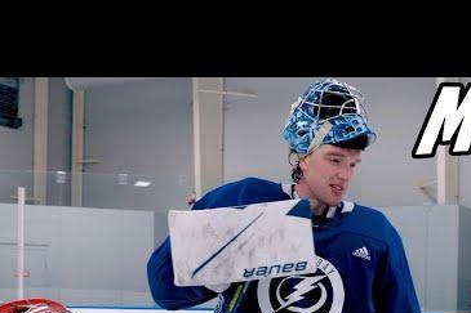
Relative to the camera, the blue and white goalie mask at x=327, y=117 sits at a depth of 3.1 m.
